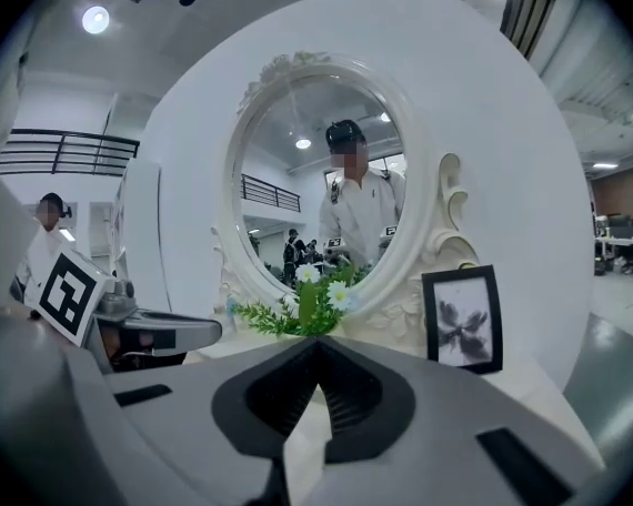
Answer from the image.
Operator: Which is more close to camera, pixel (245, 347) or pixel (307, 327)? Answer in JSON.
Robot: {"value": "pixel (307, 327)"}
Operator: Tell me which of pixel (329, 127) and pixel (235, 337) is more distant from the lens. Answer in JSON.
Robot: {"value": "pixel (235, 337)"}
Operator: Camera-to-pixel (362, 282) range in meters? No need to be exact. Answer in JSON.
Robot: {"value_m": 0.30}
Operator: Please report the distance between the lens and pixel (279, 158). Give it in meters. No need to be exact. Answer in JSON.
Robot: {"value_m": 0.42}
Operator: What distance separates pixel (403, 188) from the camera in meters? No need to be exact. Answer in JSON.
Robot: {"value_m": 0.28}
